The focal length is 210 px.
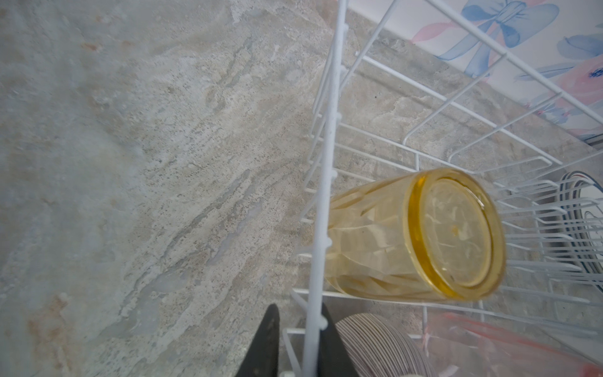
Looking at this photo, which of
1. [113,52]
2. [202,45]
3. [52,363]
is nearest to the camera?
[52,363]

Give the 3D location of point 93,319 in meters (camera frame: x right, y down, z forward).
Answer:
(-0.130, 0.075, 0.135)

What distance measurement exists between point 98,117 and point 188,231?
0.11 metres

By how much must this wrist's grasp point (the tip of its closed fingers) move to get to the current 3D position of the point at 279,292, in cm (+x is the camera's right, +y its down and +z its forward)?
(-1.4, 2.8, 8.4)

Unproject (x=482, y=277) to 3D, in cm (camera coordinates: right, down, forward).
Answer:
(9.2, 3.9, 10.5)

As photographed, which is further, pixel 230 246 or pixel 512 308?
pixel 512 308

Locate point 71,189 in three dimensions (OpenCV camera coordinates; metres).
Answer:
(-0.157, -0.003, 0.146)

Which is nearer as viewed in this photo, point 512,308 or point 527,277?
point 512,308

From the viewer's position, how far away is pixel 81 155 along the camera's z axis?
153 mm

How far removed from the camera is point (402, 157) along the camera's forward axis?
269 millimetres

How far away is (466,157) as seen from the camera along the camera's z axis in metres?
0.32

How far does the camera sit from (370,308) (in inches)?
8.01

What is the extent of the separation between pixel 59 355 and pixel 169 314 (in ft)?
0.19

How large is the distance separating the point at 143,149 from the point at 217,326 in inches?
5.54

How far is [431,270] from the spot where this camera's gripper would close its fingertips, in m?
0.07

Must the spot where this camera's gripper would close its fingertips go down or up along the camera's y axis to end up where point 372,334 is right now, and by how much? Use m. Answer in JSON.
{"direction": "down", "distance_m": 0.043}

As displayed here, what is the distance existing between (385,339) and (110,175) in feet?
0.74

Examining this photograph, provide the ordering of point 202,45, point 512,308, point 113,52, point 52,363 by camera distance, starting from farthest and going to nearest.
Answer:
1. point 512,308
2. point 202,45
3. point 113,52
4. point 52,363

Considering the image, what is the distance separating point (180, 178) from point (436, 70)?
0.41 meters

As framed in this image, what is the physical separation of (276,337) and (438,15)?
465 mm

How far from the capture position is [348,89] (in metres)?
0.26

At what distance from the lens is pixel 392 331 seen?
0.15m

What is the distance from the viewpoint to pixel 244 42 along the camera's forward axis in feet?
0.74

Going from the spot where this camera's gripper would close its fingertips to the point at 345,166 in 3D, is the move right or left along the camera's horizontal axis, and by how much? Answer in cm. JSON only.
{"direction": "right", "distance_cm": 5.5}

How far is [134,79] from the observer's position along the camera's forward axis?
0.18 metres

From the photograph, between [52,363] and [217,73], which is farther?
[217,73]

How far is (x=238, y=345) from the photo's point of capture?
6.27 inches
